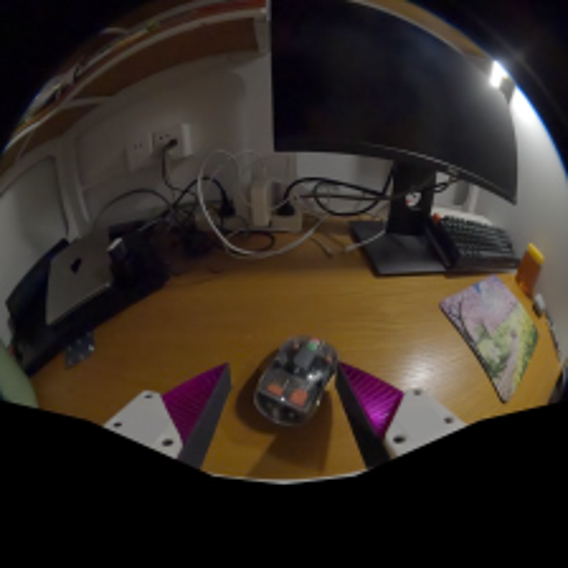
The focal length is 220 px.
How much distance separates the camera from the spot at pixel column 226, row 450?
14.9 cm
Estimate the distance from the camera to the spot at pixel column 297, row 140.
22.8 cm
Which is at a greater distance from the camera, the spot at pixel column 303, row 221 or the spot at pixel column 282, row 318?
the spot at pixel column 303, row 221
